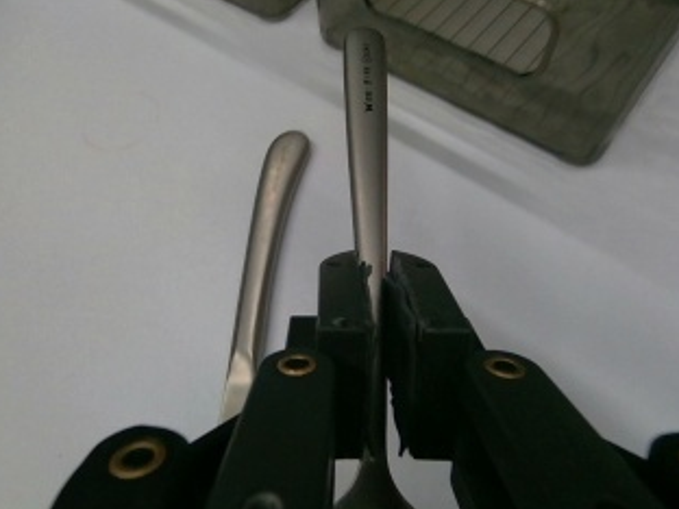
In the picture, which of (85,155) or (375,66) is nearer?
(375,66)

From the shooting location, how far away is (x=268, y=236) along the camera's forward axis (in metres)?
0.193

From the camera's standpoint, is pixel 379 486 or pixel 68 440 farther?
pixel 68 440

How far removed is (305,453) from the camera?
0.171 feet

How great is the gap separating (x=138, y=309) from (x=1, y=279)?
66 millimetres

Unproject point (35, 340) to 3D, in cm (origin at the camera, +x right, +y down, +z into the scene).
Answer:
(-11.8, 3.3, 18.0)

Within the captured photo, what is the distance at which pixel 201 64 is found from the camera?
247mm

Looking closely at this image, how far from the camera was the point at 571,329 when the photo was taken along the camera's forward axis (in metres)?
0.167

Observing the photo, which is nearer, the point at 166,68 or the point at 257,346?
the point at 257,346

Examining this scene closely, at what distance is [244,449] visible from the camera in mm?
53

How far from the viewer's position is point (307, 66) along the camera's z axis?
0.786ft

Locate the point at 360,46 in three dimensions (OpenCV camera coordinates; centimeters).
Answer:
(0.5, -4.8, 10.9)

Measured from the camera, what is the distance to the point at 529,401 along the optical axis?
62 millimetres

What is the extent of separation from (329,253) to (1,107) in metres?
0.200

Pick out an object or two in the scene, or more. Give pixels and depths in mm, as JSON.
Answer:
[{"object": "handle", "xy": [366, 125], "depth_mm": 99}, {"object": "knife", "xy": [262, 242], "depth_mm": 191}]

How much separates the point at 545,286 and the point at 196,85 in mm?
189

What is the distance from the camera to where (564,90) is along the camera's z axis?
178mm
